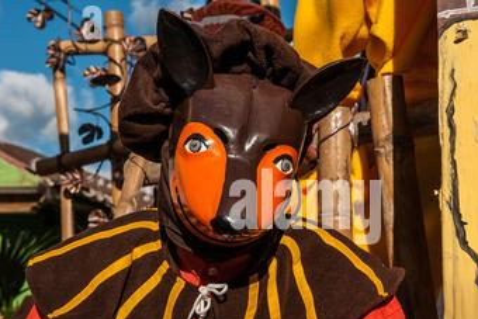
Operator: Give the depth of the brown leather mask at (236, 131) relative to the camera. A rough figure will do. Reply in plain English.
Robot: Around 167cm.
